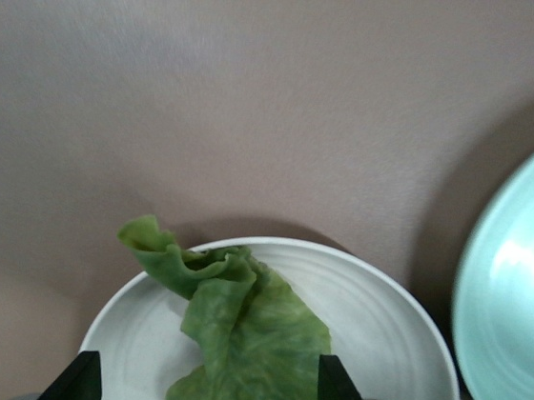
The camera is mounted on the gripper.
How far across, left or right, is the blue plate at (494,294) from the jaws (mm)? Right: 142 mm
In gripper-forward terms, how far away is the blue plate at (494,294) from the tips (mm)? 23 mm
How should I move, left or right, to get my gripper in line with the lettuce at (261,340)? Right
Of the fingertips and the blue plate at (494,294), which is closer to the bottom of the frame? The fingertips
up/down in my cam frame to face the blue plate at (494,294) Up
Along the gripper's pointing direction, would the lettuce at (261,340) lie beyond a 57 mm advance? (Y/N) N
